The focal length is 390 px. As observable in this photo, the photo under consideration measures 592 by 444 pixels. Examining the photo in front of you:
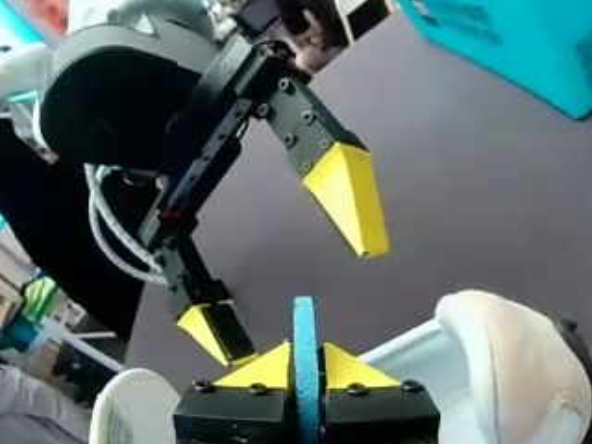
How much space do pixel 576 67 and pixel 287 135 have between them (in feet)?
0.727

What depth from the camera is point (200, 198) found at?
21.9 cm

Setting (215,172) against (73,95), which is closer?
(73,95)

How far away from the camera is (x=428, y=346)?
0.425 feet

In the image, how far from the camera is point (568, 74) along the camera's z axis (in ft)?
0.700

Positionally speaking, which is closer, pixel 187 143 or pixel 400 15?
pixel 187 143

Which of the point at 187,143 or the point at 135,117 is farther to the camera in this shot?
the point at 187,143

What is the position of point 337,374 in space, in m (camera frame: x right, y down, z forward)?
(0.010, 0.038, 0.091)

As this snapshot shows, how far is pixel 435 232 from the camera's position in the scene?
0.939ft

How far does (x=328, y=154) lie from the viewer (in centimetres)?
13.6

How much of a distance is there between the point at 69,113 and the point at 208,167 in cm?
7.9

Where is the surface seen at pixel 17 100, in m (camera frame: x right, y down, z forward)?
(-0.481, -0.200, 0.520)

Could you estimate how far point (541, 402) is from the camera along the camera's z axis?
0.259 ft

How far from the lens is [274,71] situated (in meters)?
0.157

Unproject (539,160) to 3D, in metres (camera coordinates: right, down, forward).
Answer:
(0.181, -0.045, 0.247)

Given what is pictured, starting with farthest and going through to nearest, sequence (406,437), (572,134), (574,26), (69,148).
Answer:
1. (572,134)
2. (574,26)
3. (69,148)
4. (406,437)

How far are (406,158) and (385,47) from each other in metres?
0.337

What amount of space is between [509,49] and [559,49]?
72 millimetres

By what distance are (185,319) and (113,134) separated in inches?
3.87

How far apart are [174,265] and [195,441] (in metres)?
0.144

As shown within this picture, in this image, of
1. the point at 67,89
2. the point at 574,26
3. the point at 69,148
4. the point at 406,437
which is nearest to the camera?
the point at 406,437

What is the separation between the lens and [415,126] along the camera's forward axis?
0.397 metres

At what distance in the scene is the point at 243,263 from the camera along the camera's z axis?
480 mm
